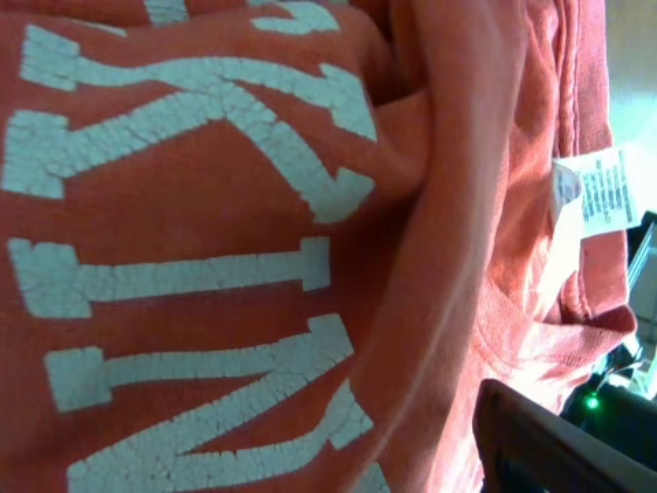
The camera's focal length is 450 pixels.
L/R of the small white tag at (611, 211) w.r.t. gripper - Right.
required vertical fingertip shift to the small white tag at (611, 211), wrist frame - Up: 1.9 cm.
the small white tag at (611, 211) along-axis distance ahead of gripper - 6.5 cm.
